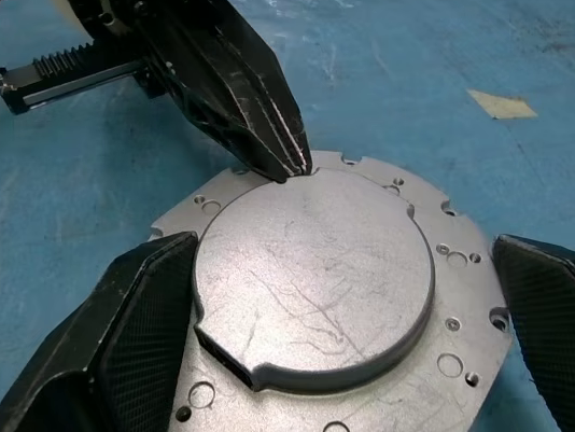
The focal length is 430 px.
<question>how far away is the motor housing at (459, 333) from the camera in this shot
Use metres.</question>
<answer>about 0.087 m</answer>
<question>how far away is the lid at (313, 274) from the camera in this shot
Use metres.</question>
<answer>about 0.091 m</answer>
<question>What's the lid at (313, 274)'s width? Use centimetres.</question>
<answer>about 5.0 cm</answer>
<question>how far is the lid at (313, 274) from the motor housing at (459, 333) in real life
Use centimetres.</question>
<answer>about 3.2 cm</answer>
